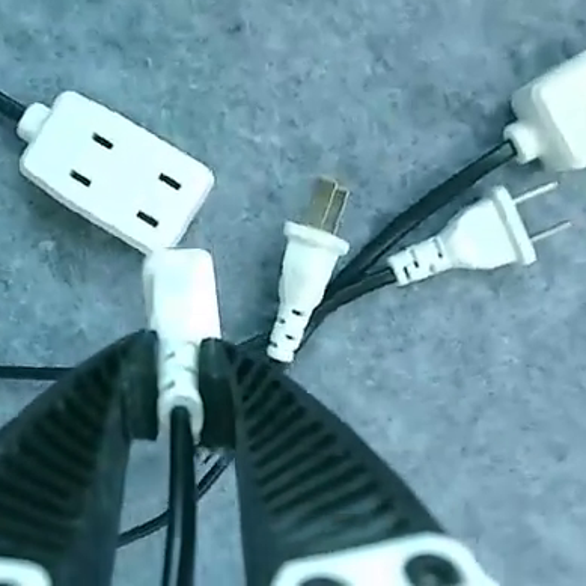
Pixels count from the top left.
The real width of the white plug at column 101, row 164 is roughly 1.1 in.
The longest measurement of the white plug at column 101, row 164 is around 2.3 in.
